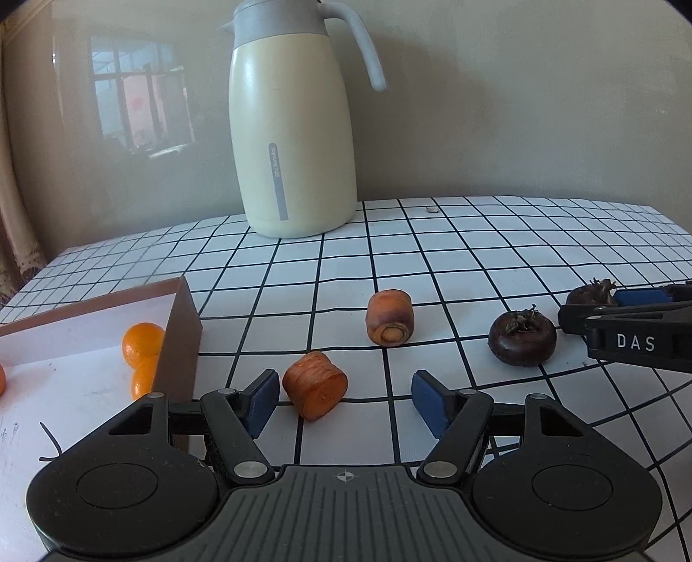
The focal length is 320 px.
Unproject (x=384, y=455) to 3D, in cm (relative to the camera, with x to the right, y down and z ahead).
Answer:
(1.8, 7.3, 13.7)

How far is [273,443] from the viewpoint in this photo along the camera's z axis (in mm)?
147

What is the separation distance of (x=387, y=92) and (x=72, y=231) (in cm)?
61.2

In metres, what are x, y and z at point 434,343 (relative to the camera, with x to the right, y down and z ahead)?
(0.055, 0.028, 0.195)

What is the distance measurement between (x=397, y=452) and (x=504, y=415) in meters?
0.07

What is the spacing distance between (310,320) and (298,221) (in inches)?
5.39

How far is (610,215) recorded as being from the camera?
35.5 centimetres

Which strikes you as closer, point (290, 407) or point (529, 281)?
point (290, 407)

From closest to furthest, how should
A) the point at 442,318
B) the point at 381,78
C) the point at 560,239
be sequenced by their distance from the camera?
the point at 442,318 < the point at 381,78 < the point at 560,239

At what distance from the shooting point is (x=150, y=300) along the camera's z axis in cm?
19.6

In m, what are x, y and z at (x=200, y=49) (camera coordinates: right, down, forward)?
(-0.200, -0.344, 0.314)

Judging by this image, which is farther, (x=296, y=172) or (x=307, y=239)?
(x=307, y=239)

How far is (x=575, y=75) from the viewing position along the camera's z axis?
0.31 metres

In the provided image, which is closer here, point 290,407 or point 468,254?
point 290,407

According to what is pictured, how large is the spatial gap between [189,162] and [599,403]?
0.53m

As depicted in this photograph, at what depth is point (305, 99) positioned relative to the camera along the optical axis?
261 millimetres

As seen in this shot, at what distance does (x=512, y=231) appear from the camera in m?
0.32

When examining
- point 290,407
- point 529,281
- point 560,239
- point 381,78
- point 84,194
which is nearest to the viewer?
point 290,407

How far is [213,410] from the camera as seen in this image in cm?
8.5

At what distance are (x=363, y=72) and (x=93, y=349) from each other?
0.43 metres

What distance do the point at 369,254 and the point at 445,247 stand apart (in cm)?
7.4

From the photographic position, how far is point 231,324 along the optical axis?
22.8 centimetres

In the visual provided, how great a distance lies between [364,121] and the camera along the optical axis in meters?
0.38
